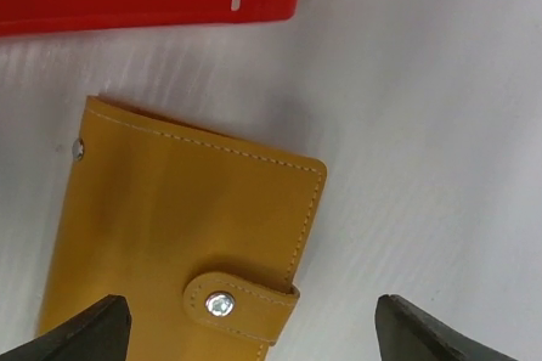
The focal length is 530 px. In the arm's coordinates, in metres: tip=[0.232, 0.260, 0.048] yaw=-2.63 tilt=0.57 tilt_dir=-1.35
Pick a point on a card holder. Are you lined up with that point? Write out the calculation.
Card holder: at (188, 208)
Spot straight below the gripper: (239, 274)
Error right in the image: about -0.015 m
Error up in the image: about 0.023 m
Image right, in the arm's axes = (cos(yaw), sin(yaw)) = (cos(-2.63), sin(-2.63)) = (-0.872, -0.490)
Image up, in the arm's axes = (-sin(yaw), cos(yaw)) = (0.490, -0.872)
Move = error right * image right + error up * image up = -0.015 * (-0.872, -0.490) + 0.023 * (0.490, -0.872) = (0.024, -0.013) m
Goal = tip + move = (0.232, 0.260) + (0.024, -0.013) = (0.256, 0.247) m
Length of the move = sqrt(0.024^2 + (-0.013)^2) = 0.027 m
Lined up (within 0.02 m)? 0.027 >= 0.02, so no
